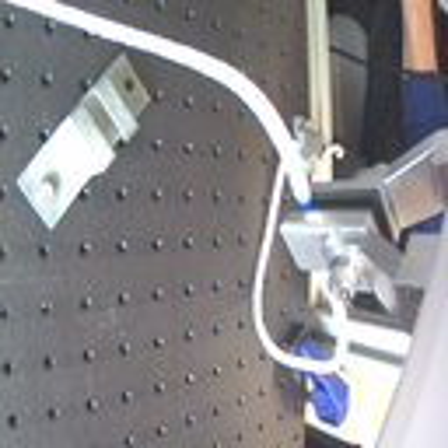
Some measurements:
object width the grey bracket at (x=82, y=148) (m): 0.030
the grey bracket at (x=82, y=148) camera distance (m): 0.193
